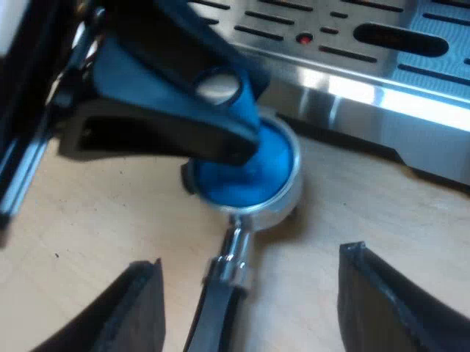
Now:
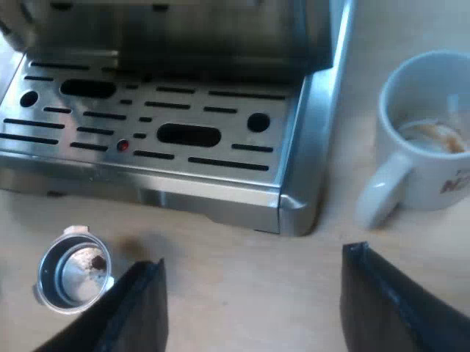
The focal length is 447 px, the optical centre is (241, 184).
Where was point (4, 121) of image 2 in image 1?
out of view
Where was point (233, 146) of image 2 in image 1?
[466, 61]
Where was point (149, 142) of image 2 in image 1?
[342, 40]
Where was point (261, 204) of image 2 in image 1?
out of view
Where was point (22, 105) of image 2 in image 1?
out of view
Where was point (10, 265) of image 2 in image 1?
[110, 164]
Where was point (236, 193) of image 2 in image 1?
[468, 118]
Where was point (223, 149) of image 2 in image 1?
[450, 63]
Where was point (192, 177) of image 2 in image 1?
[401, 88]
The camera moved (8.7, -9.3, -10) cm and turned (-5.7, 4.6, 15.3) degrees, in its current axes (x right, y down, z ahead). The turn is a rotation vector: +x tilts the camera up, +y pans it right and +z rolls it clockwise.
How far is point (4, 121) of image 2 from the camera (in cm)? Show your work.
Same point in image 1: out of view, so can't triangulate
Estimated depth ≈ 41.7 cm
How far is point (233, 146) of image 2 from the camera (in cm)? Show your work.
Same point in image 1: (466, 61)
Lens distortion: small
Corrected for the turn = (466, 61) rotated by (5.7, -4.6, -15.3) degrees = (385, -34)
Shift in y = -34 - 146 = -180 px
Pixels from centre = -34 - 184 = -218 px
Depth = (focal length · move down - pixels from centre · move ahead) / shift = (447 · (-9.3) - (-218) · (-10)) / (-180) = (-4157.1 - 2180) / (-180) = -6337.1 / (-180) = 35.2 cm
